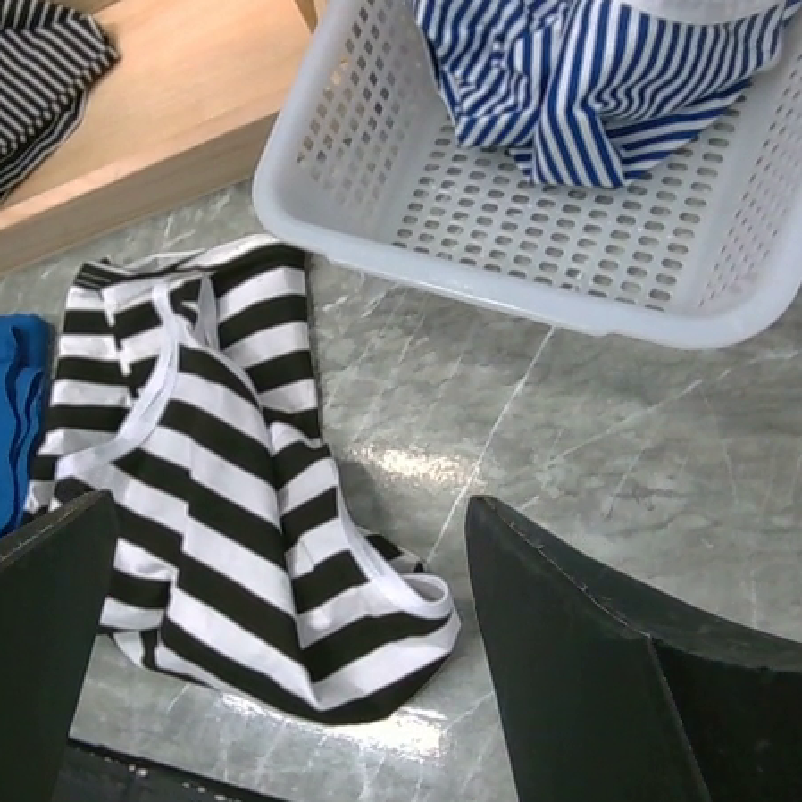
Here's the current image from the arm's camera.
the black-and-white striped garment @ (249, 588) ahead of fingertips along the approach axis (centimetres) ... 9.7
required lateral move for the white basket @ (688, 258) ... right
axial distance tip to the white basket (centimetres) ... 23.8
